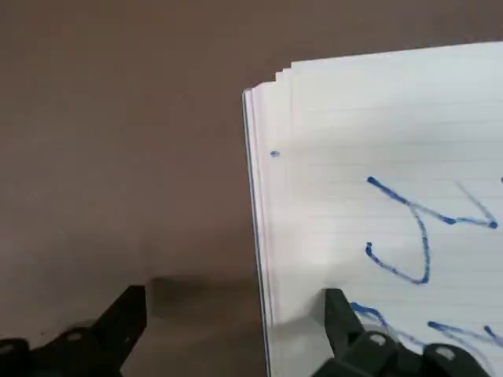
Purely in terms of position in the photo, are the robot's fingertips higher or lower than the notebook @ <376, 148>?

Lower.

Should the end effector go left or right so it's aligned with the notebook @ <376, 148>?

Right.

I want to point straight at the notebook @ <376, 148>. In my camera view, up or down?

Up.

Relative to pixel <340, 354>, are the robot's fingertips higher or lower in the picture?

Higher.

